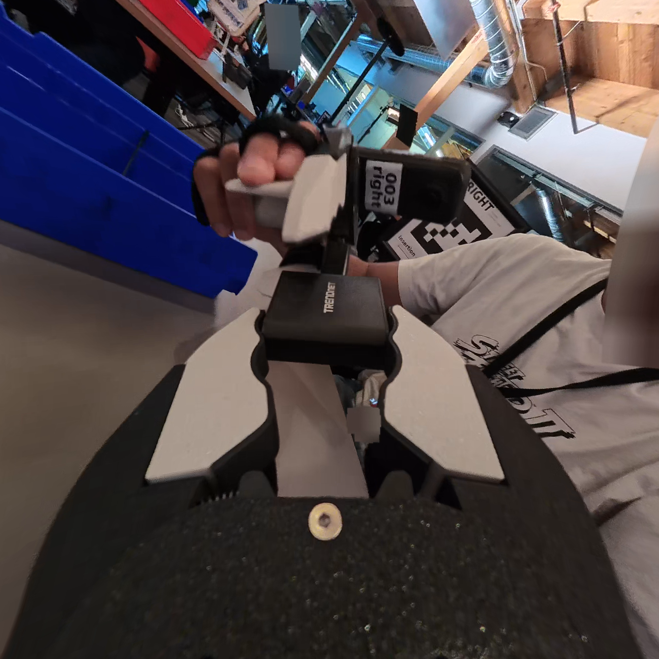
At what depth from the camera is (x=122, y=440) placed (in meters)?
0.067

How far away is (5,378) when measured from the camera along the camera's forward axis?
185 millimetres

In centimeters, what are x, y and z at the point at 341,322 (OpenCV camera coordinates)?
(0.5, -0.3, 11.1)

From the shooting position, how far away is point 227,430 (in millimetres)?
69

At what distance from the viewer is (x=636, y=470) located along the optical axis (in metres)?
0.273

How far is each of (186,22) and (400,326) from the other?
1835 millimetres

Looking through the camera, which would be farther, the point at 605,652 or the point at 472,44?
the point at 472,44

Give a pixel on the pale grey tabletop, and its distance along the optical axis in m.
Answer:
(89, 338), 0.235 m

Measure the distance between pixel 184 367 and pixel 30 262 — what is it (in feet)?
0.896

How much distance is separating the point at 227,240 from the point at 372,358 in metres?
0.252

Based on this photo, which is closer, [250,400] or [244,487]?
[244,487]

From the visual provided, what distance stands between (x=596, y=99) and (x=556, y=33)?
3.912ft

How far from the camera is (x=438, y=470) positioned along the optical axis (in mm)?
61

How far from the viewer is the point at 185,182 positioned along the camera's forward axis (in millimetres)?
423

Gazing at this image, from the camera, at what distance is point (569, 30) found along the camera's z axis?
2968mm

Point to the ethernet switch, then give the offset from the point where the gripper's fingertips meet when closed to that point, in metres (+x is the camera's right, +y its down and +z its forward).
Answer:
[326, 317], offset (0.000, 0.005, -0.030)

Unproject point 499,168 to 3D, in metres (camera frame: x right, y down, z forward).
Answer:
(2.545, -2.411, 4.145)

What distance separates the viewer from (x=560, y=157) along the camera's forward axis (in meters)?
3.397

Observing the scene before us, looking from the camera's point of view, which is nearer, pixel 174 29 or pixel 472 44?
pixel 174 29
